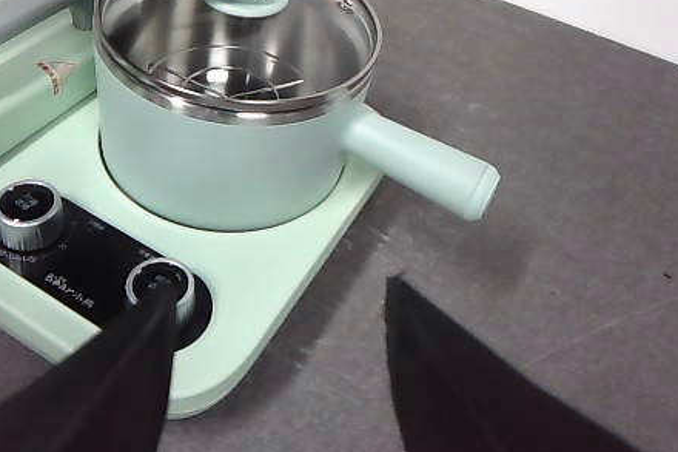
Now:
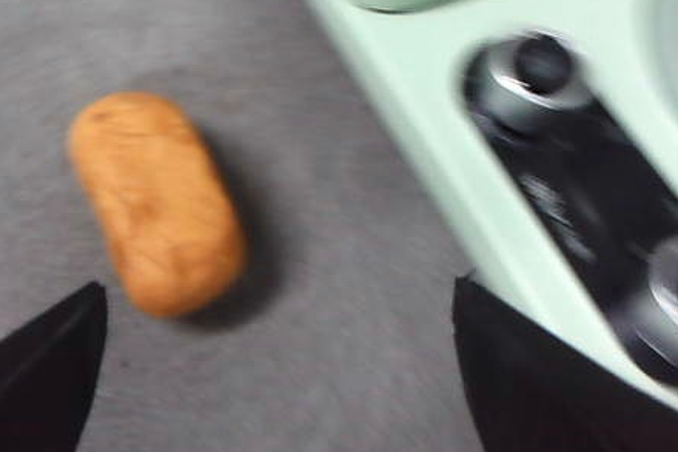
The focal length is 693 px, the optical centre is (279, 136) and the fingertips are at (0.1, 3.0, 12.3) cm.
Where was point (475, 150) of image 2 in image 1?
[13, 278]
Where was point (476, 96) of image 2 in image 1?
out of view
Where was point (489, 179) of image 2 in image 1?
[29, 293]
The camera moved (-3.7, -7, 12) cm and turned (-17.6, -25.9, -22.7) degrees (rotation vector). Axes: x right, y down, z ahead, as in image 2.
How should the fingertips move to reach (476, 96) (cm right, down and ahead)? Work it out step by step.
Match in image 1: out of view, so can't triangulate
Depth by eye ≈ 25.3 cm
Right of the camera = (x - centre x) * depth / focal length = (476 - 279) * 25.3 / 693 = 7.2 cm
Down from the camera = (y - centre y) * depth / focal length = (96 - 136) * 25.3 / 693 = -1.5 cm
From the fingertips = (right, down, depth) - fingertips = (7.2, -1.5, 25.3) - (0.1, 3.0, 12.3) = (7.1, -4.5, 13.0) cm
Between the fingers? no
